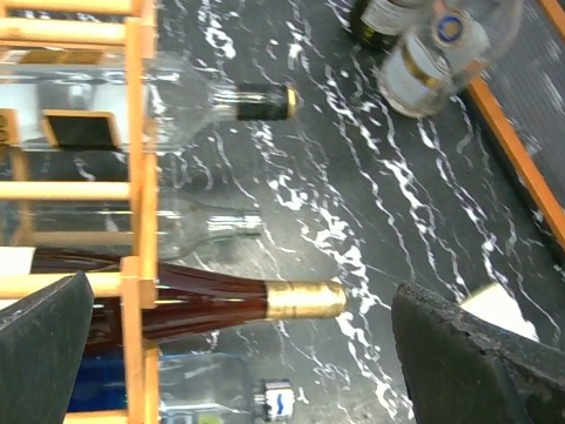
Please report the distance between the lens and the spot at pixel (496, 287). (Unit: m) approximately 0.54 metres
The spot at pixel (418, 180) closer than 1.4 metres to the lens? yes
Please compare the spot at pixel (235, 179) and the spot at pixel (475, 379) and say which is nearer to the camera. the spot at pixel (475, 379)
What depth does the camera see the spot at pixel (267, 153) at (m)? approximately 0.56 metres
Which of the spot at pixel (451, 223) and the spot at pixel (88, 348) is at the front, depth-wise? the spot at pixel (88, 348)
Quick check: how far is the spot at pixel (475, 379) from the spot at pixel (496, 287) (m)? approximately 0.48 metres
Any idea how far the spot at pixel (267, 153) is from the spot at pixel (418, 180) (m)? approximately 0.18 metres
